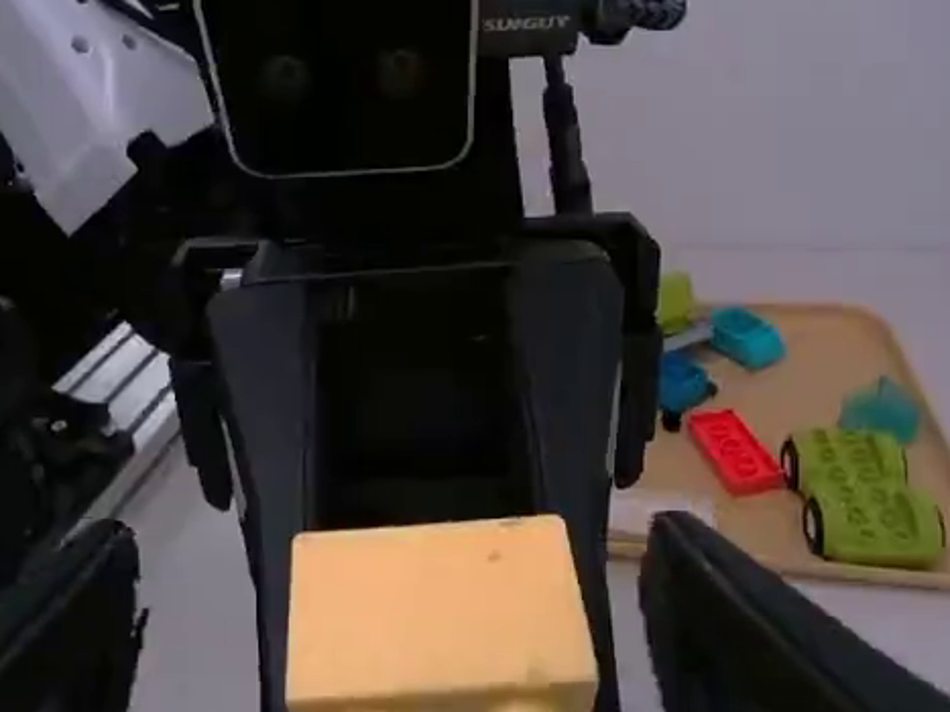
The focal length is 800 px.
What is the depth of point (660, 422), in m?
0.541
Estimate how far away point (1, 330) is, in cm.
41.1
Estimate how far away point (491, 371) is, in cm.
14.1
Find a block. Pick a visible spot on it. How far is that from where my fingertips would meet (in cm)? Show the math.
Where the fingertips would meet: pixel (394, 560), depth: about 9.5 cm
Block: pixel (442, 625), depth: about 8.1 cm
Forward = object depth - fingertip depth = 8.1 - 9.5 = -1.4 cm
Right of the fingertips: about 0.5 cm
Down from the fingertips: about 0.2 cm
Straight-line distance = sqrt(forward^2 + right^2 + down^2) = sqrt((-1.4)^2 + 0.5^2 + 0.2^2) = 1.5 cm
